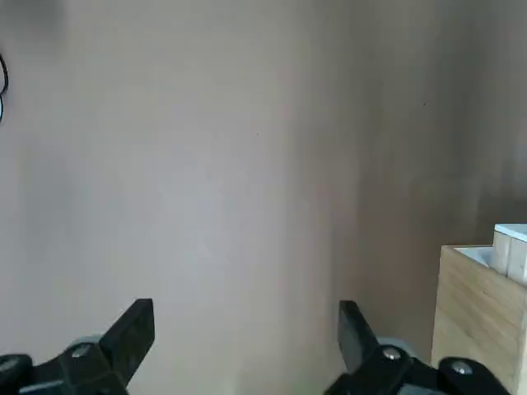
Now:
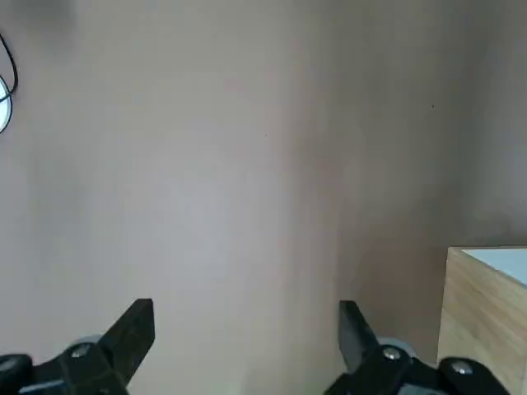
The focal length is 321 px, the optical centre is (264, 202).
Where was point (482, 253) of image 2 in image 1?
[475, 251]
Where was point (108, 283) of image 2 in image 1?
[102, 284]
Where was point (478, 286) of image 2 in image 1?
[471, 285]
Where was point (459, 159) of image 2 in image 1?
[452, 157]
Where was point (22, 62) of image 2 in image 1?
[12, 64]
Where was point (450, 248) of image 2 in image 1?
[443, 247]
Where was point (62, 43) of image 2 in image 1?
[52, 44]
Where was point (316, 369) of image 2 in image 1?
[311, 367]
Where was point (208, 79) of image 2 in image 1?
[200, 79]
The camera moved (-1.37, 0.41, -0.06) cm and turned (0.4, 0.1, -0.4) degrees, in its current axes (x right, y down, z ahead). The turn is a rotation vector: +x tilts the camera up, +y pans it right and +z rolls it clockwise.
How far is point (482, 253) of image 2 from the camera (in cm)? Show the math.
Same point in image 1: (475, 251)
Lens distortion: small
Without the rotation = (475, 251) rotated by (-0.4, -0.1, 0.4) degrees = (474, 255)
Parallax in x = 474 - 482 = -8 px, too small to triangulate
Depth ≈ 56.9 cm
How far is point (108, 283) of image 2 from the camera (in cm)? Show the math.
Same point in image 1: (102, 284)
Lens distortion: small
Without the rotation = (102, 284) rotated by (-0.4, -0.1, 0.4) degrees = (100, 285)
Parallax in x = 100 - 108 = -8 px, too small to triangulate
Depth ≈ 61.9 cm
